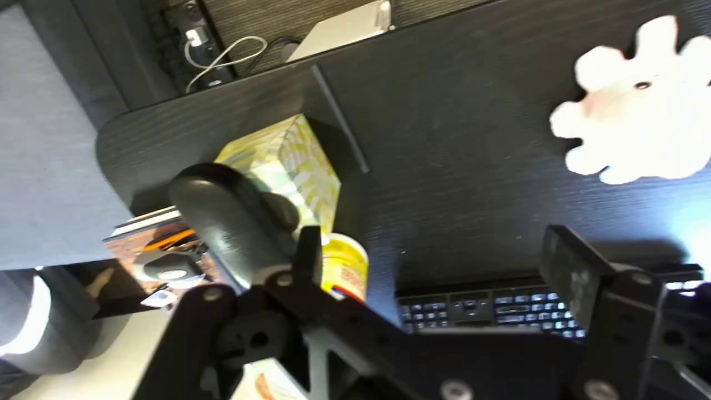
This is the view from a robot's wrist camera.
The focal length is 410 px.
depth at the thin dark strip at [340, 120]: 0.506 m
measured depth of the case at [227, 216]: 0.394 m
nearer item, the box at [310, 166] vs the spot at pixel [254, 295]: The spot at pixel [254, 295]
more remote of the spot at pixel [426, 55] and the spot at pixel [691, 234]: The spot at pixel [691, 234]
